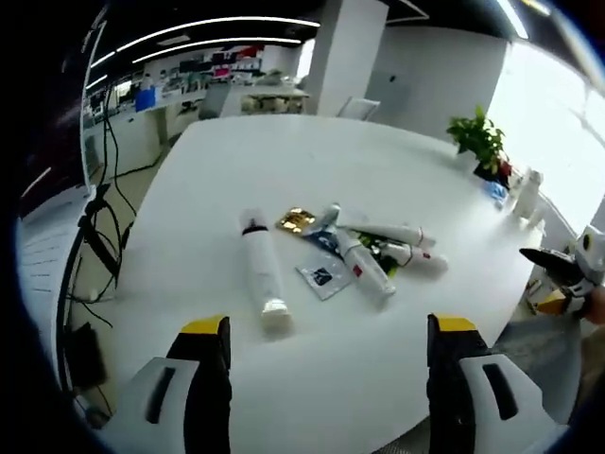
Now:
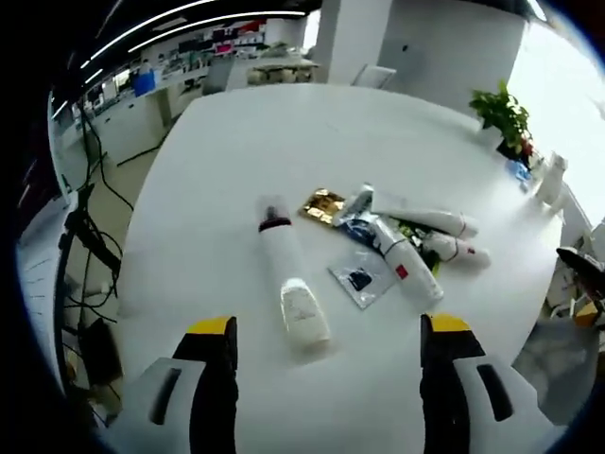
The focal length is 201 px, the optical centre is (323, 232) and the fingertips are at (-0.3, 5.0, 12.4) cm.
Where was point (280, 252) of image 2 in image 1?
[257, 253]
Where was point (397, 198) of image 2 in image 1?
[359, 214]
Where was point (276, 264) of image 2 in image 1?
[253, 262]
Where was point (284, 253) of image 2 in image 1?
[260, 254]
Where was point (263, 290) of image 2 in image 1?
[242, 284]
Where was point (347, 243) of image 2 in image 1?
[313, 249]
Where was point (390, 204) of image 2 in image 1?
[353, 220]
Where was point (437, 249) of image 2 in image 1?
[393, 255]
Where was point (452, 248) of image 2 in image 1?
[406, 253]
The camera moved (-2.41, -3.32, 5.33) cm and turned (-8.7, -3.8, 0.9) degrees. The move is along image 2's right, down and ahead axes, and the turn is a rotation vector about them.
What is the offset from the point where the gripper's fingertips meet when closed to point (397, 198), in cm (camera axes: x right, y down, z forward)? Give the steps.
Match in image 1: (359, 214)
Lens distortion: too large to triangulate
Depth ≈ 28.4 cm
Right of the camera ≈ 11.2 cm
Down from the camera ≈ -5.1 cm
From the fingertips = (right, down, depth) − fingertips = (11.2, -5.1, 28.4) − (-0.3, 5.0, 12.4) = (11.5, -10.1, 16.0) cm
Would closing now pinch that exact spot? no
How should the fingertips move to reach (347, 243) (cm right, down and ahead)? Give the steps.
Match in image 1: (313, 249)
Lens distortion: small
Corrected for the turn = (313, 249) rotated by (8.7, 3.8, -0.9) degrees = (326, 218)
Parallax in y = 218 − 243 = -25 px
Pixels from centre = 218 − 232 = -14 px
Depth = (focal length × move down − pixels from centre × move ahead) / parallax = (201 × (-3.32) − (-14) × 5.33) / (-25) = (-667.32 − (-74.62)) / (-25) = -592.7 / (-25) = 23.7 cm
Right of the camera = (x − centre x) × depth / focal length = (347 − 323) × 23.7 / 201 = 2.8 cm
Down from the camera = (y − centre y) × depth / focal length = (243 − 232) × 23.7 / 201 = 1.3 cm
From the fingertips = (right, down, depth) − fingertips = (2.8, 1.3, 23.7) − (-0.3, 5.0, 12.4) = (3.1, -3.7, 11.3) cm
Would closing now pinch that exact spot? no
